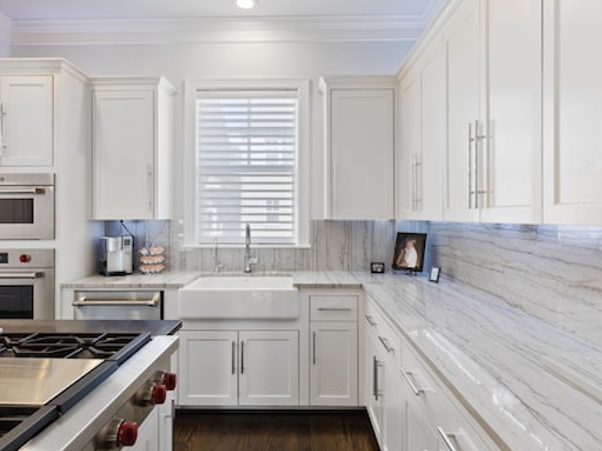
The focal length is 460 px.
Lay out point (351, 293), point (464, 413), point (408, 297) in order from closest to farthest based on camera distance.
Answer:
1. point (464, 413)
2. point (408, 297)
3. point (351, 293)

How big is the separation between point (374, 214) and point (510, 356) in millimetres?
1889

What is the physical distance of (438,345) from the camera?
4.99ft

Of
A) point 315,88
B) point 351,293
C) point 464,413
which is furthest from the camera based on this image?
point 315,88

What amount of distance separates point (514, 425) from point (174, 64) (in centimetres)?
332

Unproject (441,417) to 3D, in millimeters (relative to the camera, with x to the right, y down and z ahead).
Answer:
(406, 558, 1353)

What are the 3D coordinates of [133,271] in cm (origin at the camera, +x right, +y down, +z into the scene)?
(-126, 34, 338)

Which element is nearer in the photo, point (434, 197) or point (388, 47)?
point (434, 197)

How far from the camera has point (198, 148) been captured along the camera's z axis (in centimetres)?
352

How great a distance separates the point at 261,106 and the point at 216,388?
2.06 m

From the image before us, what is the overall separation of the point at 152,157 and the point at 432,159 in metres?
1.88

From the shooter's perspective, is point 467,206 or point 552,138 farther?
point 467,206

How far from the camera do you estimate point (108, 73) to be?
3.46m

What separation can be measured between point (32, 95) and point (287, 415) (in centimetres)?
263

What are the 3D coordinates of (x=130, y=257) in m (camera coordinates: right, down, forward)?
(-1.24, 0.23, 3.27)

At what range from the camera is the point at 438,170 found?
7.75 feet

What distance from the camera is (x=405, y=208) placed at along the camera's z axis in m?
3.03

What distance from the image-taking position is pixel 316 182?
350cm

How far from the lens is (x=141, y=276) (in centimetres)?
320

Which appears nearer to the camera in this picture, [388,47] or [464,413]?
[464,413]

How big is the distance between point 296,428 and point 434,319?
4.60 feet

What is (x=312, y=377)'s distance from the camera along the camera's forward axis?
2.94 metres

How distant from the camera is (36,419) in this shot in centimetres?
80
